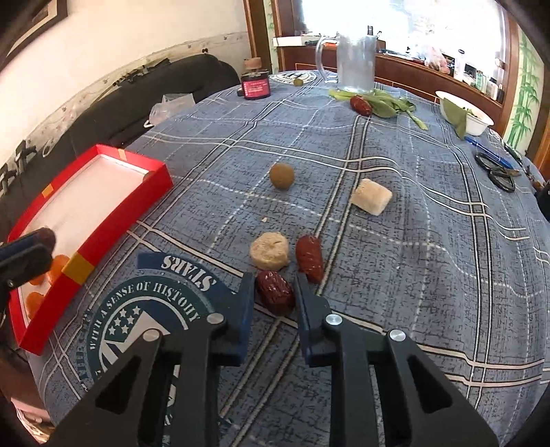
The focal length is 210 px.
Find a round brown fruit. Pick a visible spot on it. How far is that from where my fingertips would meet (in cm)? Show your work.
Where the fingertips would meet: pixel (274, 285), depth ≈ 12.9 cm
Round brown fruit: pixel (281, 173), depth ≈ 17.8 cm
Ahead = object depth - fingertip depth = 17.8 - 12.9 = 4.9 cm
Right of the fingertips ≈ 0.7 cm
Down from the fingertips ≈ -8.3 cm
Distance = √(ahead² + right² + down²) = √(4.9² + 0.7² + (-8.3)²) = 9.7 cm
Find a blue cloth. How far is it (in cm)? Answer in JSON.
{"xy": [451, 266], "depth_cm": 10.9}
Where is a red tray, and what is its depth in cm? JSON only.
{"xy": [103, 191], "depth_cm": 21.5}
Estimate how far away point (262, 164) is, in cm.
21.5
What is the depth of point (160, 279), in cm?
13.9
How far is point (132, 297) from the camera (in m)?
0.129
